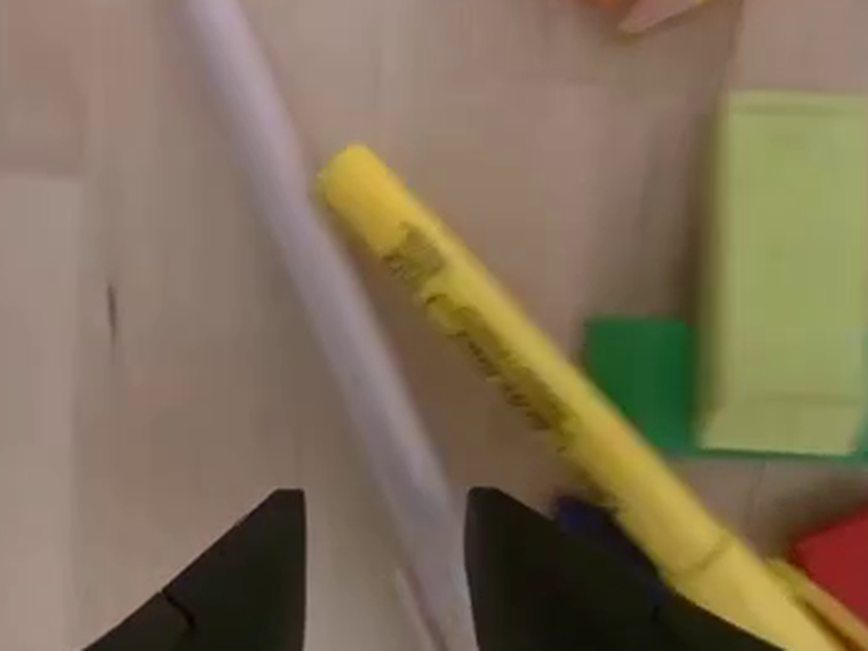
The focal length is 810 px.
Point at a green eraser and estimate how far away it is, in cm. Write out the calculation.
Pixel: (789, 268)
Edge pixels: (783, 450), (800, 96)
Apparent size = sqrt((800 - 783)**2 + (450 - 96)**2) = 354 px
Real size ~ 4.9 cm
Distance from the camera = focal length * real size / apparent size = 810 * 4.9 / 354 = 11.2 cm
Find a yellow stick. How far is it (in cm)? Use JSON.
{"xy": [712, 567], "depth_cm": 11.0}
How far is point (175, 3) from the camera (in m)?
0.12
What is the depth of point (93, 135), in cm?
11.8
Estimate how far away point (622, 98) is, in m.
0.12
